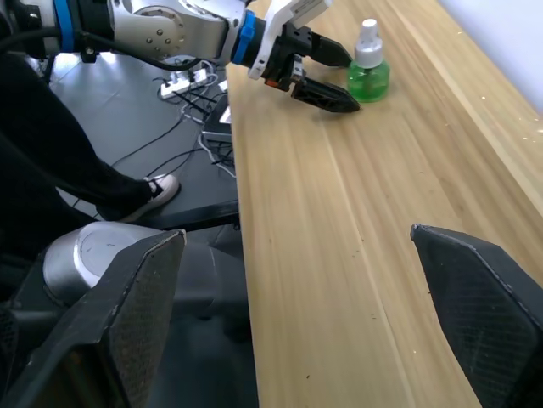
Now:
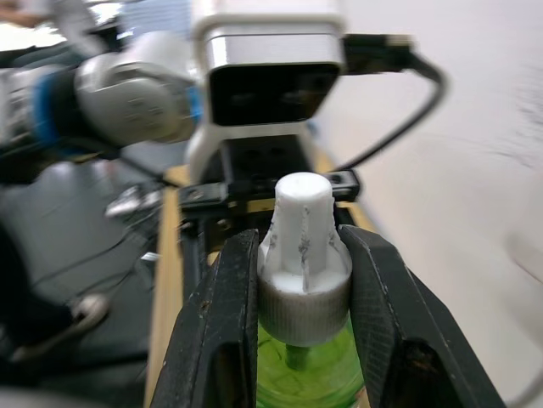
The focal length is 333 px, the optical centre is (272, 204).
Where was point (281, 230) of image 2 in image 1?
moved
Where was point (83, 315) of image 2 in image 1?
[159, 190]
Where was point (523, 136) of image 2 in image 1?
out of view
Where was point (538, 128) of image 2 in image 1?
out of view
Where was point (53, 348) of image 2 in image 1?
[140, 219]
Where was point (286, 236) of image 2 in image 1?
moved
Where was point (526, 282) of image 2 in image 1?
out of view
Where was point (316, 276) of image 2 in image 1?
moved
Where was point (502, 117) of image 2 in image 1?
out of view
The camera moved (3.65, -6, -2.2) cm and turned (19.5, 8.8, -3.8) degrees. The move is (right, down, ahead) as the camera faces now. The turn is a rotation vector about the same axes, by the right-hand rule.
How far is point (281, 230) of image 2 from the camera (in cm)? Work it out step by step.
Same point in image 1: it moved, so can't triangulate
Depth ≈ 7.9 cm
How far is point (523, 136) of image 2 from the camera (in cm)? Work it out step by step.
Same point in image 1: out of view, so can't triangulate
Depth ≈ 20.8 cm
